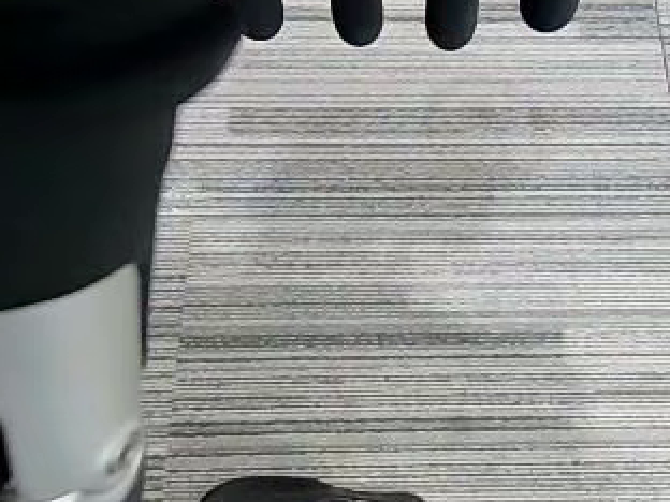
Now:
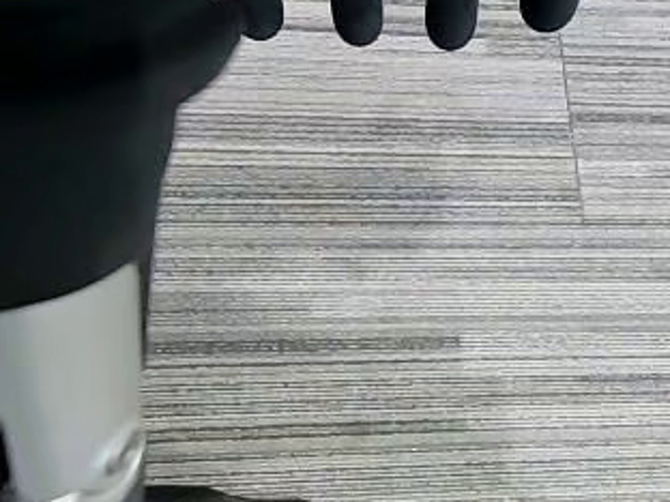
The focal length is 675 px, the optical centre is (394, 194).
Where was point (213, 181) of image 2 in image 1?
[308, 174]
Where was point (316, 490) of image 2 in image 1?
[421, 485]
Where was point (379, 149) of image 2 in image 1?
[470, 139]
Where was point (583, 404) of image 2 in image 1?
out of view
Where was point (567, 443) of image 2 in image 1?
out of view
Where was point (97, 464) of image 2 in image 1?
on the gripper
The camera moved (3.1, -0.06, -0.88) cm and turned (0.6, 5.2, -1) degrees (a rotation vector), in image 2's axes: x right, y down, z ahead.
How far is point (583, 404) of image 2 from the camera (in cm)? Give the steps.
Same point in image 1: out of view, so can't triangulate
Depth ≈ 60.3 cm
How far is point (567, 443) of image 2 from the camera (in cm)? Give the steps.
Same point in image 1: out of view, so can't triangulate
Depth ≈ 59.1 cm
